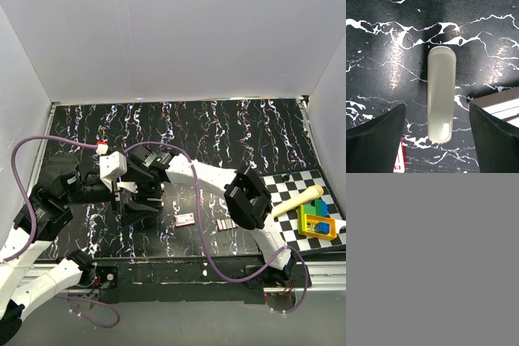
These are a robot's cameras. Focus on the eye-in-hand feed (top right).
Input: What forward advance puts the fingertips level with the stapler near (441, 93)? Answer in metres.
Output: Estimated 0.006 metres.
